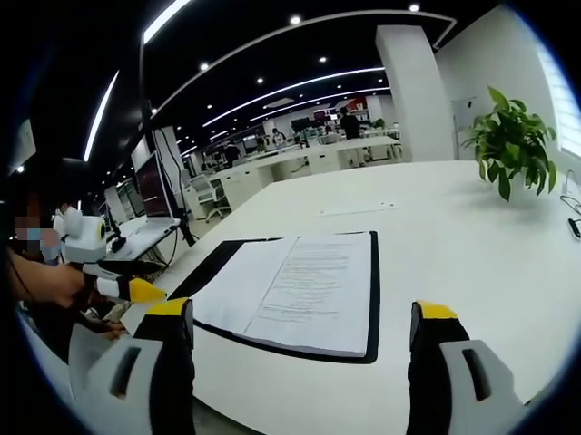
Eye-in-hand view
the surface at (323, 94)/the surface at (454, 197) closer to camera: The surface at (454, 197).
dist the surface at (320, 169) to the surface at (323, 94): 4.67 m.
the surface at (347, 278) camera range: 0.32 m.
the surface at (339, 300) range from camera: 0.28 m.
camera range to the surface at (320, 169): 2.42 m.
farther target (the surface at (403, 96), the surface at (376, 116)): The surface at (376, 116).
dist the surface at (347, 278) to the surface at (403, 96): 2.73 m.
